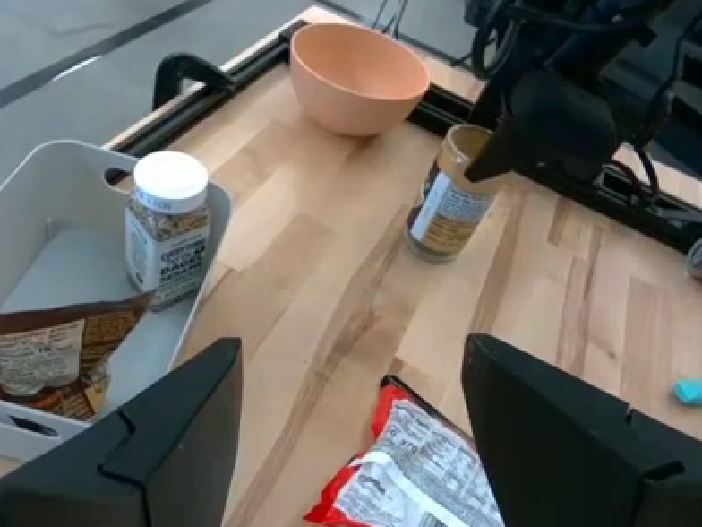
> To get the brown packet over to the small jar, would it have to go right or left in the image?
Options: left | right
right
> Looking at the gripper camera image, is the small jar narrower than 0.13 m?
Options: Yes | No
Yes
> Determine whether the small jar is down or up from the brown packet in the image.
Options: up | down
up
